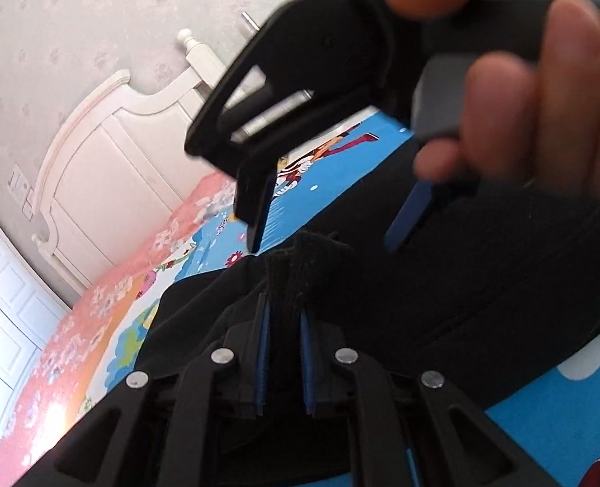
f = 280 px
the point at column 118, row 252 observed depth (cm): 110.9
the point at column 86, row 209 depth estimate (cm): 96.5
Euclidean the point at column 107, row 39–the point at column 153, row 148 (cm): 45.8
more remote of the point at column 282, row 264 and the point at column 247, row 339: point at column 282, row 264
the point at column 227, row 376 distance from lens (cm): 7.3
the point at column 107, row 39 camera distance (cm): 54.6
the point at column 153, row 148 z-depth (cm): 87.3
